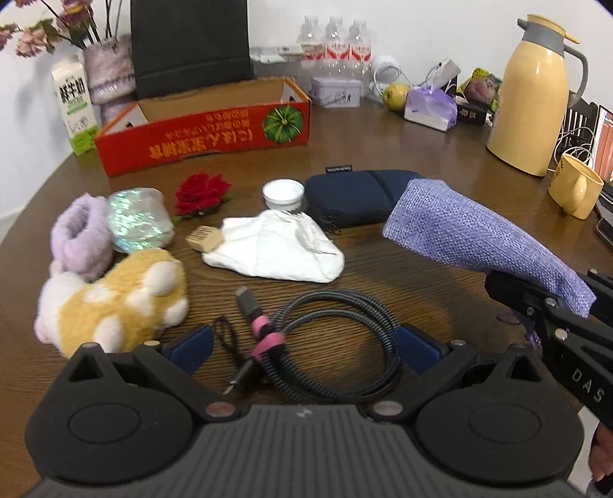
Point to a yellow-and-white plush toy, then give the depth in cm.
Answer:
(111, 303), 13.4 cm

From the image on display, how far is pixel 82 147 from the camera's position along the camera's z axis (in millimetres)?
459

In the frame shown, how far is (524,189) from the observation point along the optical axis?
1.184 ft

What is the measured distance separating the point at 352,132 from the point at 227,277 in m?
0.362

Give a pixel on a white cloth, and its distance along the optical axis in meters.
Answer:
(276,249), 0.228 meters

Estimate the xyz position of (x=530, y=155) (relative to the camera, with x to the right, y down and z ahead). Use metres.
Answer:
(0.409, -0.182, 0.379)

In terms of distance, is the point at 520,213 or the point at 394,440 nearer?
the point at 394,440

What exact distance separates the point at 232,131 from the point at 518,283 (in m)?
0.378

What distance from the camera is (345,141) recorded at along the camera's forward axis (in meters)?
0.428

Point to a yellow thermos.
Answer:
(533,96)

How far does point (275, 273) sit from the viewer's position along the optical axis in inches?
8.50

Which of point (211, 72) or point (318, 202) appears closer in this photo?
point (318, 202)

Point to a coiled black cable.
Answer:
(337,307)

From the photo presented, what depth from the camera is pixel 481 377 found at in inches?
3.12

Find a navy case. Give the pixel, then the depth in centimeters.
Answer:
(356, 195), 25.8 centimeters

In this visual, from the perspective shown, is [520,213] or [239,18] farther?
[239,18]

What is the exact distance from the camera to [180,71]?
466 mm

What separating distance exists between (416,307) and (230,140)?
12.95 inches

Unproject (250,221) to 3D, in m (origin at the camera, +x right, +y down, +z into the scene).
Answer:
(-0.051, -0.031, 0.258)

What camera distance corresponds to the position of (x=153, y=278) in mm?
155

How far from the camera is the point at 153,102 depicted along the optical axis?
18.82 inches

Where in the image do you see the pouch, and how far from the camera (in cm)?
[479, 238], 13.7 cm

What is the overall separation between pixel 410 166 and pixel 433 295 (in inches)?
9.11
